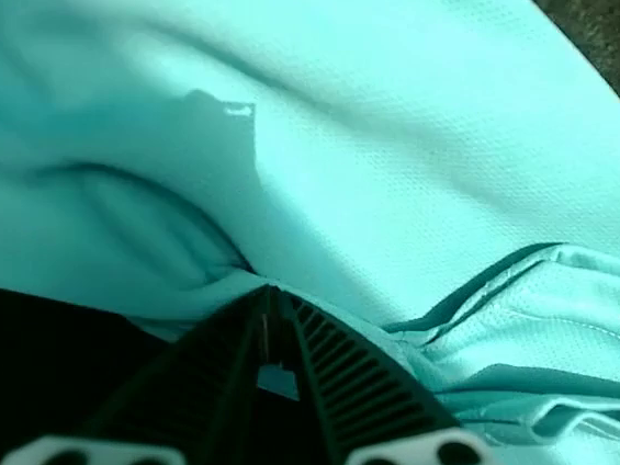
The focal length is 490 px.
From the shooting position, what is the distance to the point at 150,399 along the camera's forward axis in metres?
0.090

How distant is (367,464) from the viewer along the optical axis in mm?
78

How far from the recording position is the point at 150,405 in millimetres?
89

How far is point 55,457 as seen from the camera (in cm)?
7.4

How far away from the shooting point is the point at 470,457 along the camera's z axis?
0.077m

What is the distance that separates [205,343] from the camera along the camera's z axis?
4.20 inches

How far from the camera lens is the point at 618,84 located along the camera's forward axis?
0.117 meters

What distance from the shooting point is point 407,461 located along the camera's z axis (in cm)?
7.8

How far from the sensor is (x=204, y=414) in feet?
0.295
